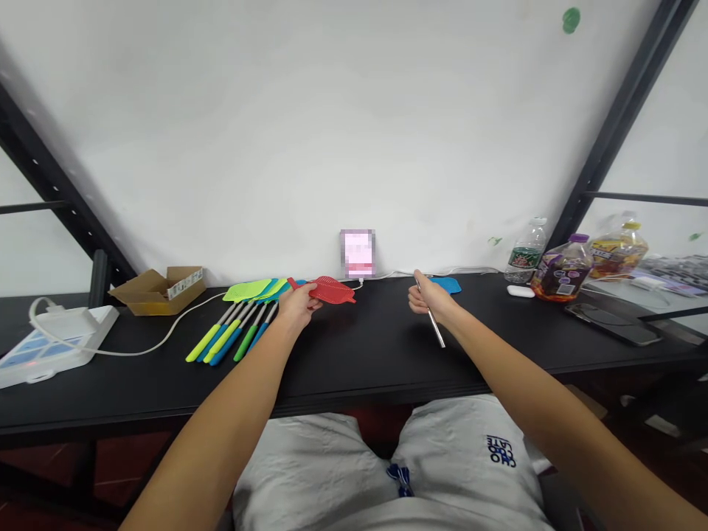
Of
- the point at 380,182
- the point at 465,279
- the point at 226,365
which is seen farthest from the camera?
the point at 465,279

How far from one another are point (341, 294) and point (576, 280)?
510 mm

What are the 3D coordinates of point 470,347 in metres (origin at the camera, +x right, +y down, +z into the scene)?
(0.177, 0.165, 0.340)

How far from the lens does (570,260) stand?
45.8cm

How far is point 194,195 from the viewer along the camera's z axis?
0.580m

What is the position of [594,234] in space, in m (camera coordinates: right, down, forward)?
(0.702, -0.118, 0.625)

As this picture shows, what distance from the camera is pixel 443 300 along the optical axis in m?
0.381

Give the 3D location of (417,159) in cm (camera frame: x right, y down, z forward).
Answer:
(15.2, -33.0, 54.3)

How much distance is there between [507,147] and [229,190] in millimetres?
662

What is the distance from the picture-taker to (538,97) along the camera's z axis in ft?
1.514

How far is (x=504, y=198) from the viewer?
58.9 centimetres

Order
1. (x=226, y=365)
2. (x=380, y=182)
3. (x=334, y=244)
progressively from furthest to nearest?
1. (x=334, y=244)
2. (x=380, y=182)
3. (x=226, y=365)

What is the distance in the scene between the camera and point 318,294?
0.481 m

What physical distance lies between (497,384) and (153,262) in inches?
31.94

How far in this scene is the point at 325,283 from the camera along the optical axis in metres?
0.520

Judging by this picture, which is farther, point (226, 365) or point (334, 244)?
point (334, 244)

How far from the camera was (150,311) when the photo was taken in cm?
54.8

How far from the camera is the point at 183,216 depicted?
60.0cm

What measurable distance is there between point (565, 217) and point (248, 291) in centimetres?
88.4

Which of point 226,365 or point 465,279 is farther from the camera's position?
point 465,279

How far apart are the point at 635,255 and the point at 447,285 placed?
493 millimetres

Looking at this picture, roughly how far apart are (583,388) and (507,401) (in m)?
0.993
